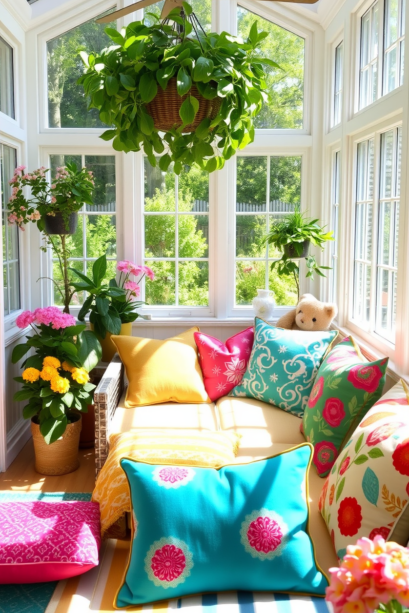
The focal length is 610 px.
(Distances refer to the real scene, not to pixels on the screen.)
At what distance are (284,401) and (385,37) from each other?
1997 millimetres

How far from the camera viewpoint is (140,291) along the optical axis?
462 cm

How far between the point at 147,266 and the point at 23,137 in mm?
1275

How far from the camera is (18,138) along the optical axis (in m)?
4.25

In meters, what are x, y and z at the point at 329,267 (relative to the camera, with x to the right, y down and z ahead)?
(0.86, -0.27, 4.23)

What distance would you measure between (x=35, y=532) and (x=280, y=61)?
375 centimetres

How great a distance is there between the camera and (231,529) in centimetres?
176

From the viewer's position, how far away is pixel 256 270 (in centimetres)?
466

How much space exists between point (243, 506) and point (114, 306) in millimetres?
2535

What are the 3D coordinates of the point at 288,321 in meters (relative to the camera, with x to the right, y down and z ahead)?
(0.54, 0.10, 3.95)

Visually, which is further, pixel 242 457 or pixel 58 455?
pixel 58 455

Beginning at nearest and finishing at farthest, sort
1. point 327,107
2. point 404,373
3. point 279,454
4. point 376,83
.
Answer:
point 279,454, point 404,373, point 376,83, point 327,107

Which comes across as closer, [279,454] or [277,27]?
[279,454]

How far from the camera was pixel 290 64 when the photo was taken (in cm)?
452

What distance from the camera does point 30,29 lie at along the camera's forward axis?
4.39 metres

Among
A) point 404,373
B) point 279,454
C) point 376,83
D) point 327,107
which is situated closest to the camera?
point 279,454

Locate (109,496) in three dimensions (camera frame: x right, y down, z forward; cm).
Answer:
(-32, 64, 207)

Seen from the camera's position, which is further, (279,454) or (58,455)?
(58,455)

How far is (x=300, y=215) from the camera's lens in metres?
4.03

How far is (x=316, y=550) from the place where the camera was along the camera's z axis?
6.49 ft

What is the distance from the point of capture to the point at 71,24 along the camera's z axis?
4.43 metres

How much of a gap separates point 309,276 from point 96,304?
1.39 meters

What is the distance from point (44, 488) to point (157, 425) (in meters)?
0.90
